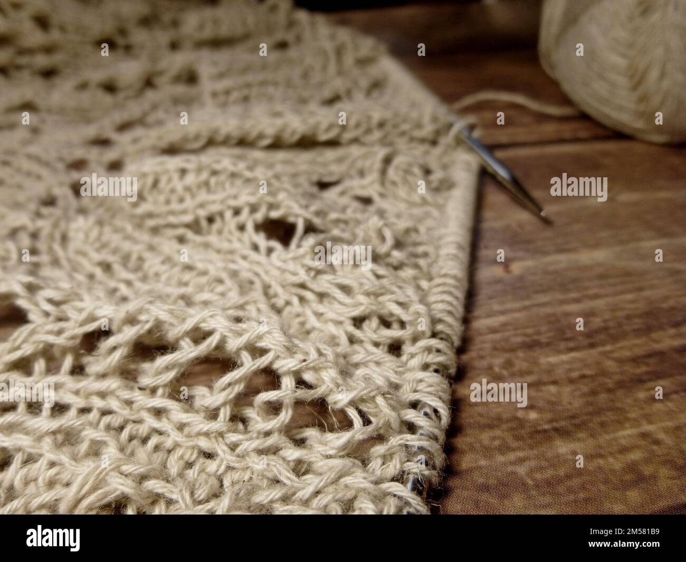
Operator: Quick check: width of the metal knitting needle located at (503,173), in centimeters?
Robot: ~0.4 centimeters
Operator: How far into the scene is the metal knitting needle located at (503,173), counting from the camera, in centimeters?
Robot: ~16.7 centimeters
